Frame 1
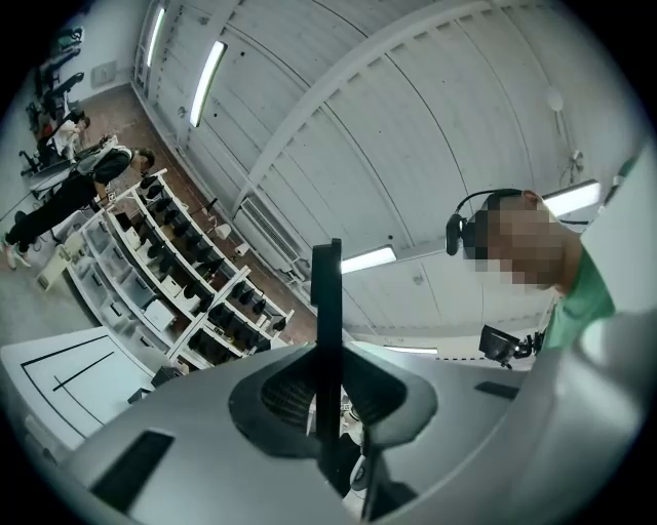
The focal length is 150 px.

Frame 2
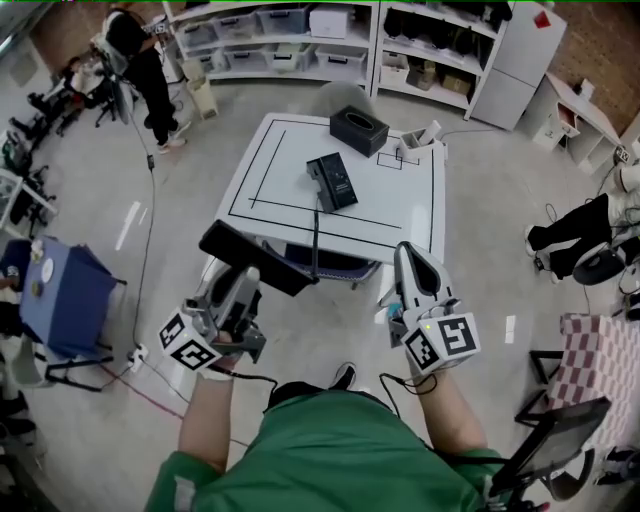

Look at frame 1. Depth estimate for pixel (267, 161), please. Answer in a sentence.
It's about 179 centimetres away.
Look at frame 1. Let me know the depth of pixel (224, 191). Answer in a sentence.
The depth is 273 centimetres.
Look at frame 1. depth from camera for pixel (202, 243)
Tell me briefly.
Estimated at 188 centimetres.
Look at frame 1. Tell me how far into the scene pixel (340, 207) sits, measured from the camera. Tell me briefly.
Approximately 197 centimetres.
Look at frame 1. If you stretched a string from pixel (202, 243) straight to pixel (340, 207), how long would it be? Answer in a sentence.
It comes to 203 centimetres.
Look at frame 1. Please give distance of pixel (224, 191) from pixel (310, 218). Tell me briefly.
214 centimetres
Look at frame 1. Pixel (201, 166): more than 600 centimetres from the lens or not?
No
